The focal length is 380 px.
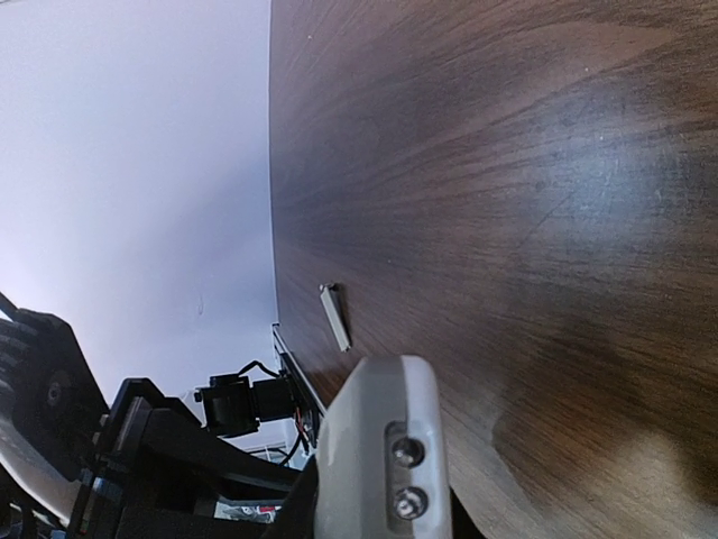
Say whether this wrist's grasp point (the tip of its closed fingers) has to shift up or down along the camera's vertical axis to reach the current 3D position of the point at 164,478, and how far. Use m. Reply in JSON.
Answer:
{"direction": "down", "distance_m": 0.033}

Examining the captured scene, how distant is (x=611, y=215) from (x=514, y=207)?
0.042 meters

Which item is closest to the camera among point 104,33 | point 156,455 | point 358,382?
point 358,382

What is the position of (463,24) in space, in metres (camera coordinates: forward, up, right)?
(0.138, 0.105, 0.043)

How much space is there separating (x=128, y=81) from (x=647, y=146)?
76.2 centimetres

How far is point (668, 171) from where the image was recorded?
2.91 inches

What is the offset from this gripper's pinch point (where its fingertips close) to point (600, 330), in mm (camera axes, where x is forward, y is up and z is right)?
(7, 35, 70)

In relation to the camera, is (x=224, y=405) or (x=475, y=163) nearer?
(x=475, y=163)

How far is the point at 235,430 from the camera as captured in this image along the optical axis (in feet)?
1.522

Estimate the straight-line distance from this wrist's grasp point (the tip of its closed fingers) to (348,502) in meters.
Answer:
0.047

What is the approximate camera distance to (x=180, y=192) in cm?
61.6

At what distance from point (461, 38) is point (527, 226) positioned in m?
0.088

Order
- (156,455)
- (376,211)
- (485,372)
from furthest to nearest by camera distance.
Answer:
(376,211), (485,372), (156,455)

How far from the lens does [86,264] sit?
0.568 metres

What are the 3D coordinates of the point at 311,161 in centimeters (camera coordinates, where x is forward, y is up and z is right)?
(37.3, 10.7, -5.4)

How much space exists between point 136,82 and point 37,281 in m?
0.415

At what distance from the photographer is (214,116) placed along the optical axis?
0.621 metres

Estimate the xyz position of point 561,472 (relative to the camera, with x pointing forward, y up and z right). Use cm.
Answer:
(11.2, -7.5, 7.2)

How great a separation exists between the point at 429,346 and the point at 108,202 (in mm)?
638

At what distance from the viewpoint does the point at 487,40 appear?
128 mm

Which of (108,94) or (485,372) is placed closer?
(485,372)

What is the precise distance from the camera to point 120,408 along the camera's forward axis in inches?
5.34

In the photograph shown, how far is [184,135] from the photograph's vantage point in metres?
0.606

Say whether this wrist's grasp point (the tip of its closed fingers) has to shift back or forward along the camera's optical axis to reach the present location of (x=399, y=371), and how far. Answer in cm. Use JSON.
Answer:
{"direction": "back", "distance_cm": 3.0}

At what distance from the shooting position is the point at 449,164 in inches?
6.49

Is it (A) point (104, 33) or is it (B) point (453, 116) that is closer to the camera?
(B) point (453, 116)

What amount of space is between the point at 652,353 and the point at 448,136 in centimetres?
12.3
